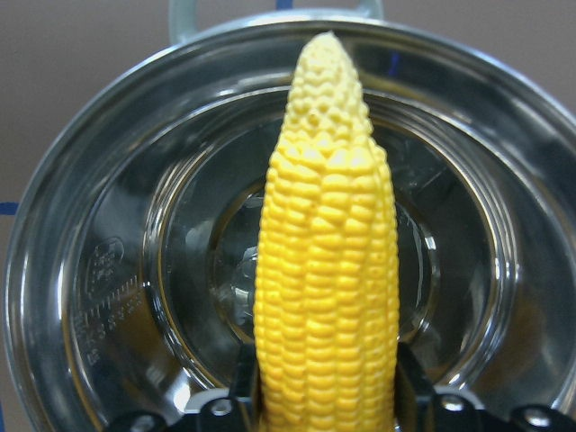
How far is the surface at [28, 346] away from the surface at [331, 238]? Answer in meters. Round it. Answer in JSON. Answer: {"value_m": 0.14}
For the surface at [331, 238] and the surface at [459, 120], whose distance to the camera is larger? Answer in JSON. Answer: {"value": "surface at [459, 120]"}
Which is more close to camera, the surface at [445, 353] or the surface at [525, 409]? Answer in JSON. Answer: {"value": "surface at [525, 409]"}
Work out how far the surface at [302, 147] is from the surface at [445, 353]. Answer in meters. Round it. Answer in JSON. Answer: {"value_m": 0.18}
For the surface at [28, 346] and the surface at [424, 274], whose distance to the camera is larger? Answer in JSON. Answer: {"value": "surface at [424, 274]"}
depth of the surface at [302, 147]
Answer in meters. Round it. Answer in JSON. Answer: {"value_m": 0.11}
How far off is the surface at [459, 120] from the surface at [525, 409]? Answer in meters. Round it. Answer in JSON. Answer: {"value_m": 0.09}
